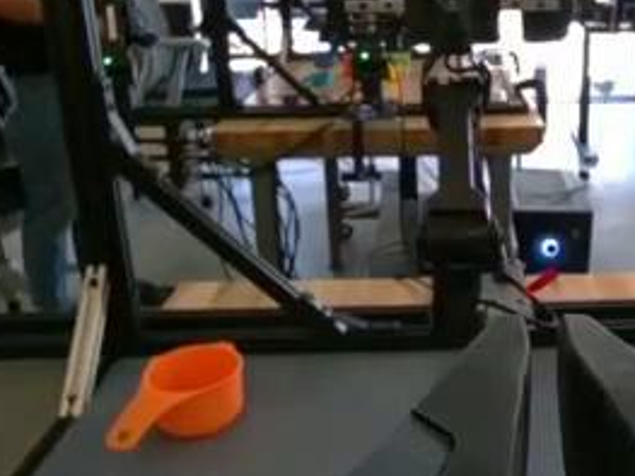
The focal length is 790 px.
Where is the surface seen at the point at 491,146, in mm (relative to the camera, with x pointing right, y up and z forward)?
(396, 209, 1749)

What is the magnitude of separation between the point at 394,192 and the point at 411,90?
128.6 centimetres

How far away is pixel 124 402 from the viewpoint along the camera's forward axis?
799 millimetres

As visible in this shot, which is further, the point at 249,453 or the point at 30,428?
the point at 30,428

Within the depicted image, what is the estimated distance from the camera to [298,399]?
0.775 m

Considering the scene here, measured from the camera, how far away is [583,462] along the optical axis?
0.085 metres

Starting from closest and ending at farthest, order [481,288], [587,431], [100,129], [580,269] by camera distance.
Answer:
[587,431] < [100,129] < [481,288] < [580,269]

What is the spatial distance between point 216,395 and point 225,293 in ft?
0.944

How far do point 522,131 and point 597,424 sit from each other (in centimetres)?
172.5

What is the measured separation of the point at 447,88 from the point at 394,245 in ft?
6.615

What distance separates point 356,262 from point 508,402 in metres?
2.705

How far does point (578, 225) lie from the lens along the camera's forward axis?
84.53 inches

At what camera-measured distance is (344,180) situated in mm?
3160

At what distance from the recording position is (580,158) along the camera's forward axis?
383.7cm

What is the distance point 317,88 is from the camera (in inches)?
76.63

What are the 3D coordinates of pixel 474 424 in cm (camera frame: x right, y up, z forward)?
(1.5, -1.7, 7.2)

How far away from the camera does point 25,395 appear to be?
3.009ft

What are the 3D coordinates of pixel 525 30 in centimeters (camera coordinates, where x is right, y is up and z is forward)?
(16.3, 16.4, 59.8)

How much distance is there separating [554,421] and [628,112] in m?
4.325

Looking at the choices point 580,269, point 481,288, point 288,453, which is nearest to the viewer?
point 288,453

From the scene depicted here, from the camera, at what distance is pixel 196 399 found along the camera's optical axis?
2.312ft

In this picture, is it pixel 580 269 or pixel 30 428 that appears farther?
pixel 580 269

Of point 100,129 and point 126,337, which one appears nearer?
point 100,129
